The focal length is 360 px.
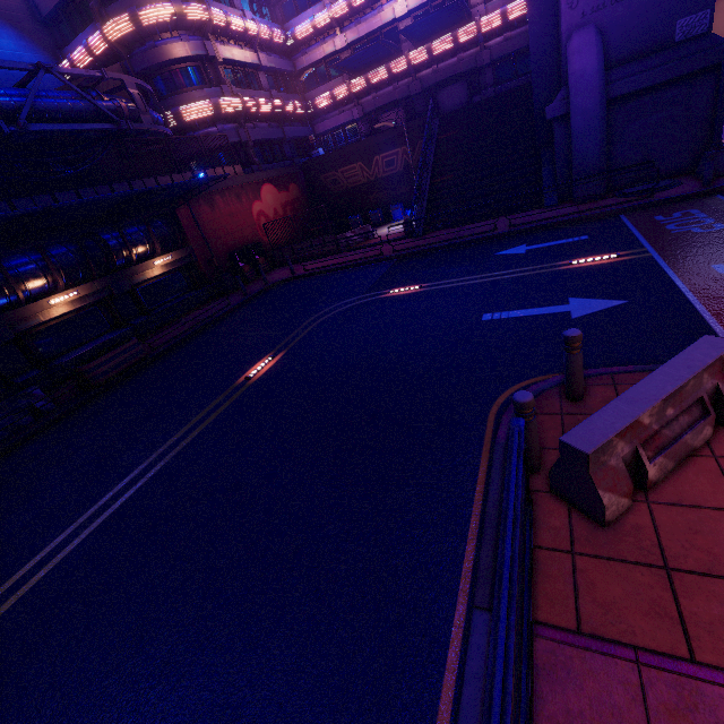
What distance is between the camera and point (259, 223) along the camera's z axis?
25.1 metres

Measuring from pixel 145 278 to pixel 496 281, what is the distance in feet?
54.1

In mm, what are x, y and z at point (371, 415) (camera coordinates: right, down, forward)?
(178, 993, 6691)

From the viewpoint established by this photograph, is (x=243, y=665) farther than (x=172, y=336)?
No

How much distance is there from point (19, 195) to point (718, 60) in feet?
88.9

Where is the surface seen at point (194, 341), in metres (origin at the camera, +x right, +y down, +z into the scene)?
(-6.96, -0.87, 15.01)

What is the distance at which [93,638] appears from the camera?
4348 mm

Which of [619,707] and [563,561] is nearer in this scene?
[619,707]

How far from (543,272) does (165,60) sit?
25022mm

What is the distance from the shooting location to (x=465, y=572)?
376 centimetres

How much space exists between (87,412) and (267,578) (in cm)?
1016

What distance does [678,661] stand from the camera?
8.54 feet

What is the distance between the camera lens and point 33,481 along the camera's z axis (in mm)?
8312

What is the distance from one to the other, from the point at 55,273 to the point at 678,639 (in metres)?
19.9

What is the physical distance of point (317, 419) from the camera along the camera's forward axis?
7.12m

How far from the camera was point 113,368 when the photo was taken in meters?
13.0

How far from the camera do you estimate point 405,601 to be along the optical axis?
12.1 ft

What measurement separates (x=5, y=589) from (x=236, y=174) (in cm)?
2426

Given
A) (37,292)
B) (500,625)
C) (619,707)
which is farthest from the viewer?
(37,292)

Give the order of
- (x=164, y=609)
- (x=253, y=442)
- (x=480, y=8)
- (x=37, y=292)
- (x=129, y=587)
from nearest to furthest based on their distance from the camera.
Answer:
(x=164, y=609)
(x=129, y=587)
(x=253, y=442)
(x=37, y=292)
(x=480, y=8)

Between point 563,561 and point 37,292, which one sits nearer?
point 563,561

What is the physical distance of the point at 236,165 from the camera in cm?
2373

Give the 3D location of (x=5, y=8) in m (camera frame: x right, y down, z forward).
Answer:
(-20.52, -20.32, 20.81)
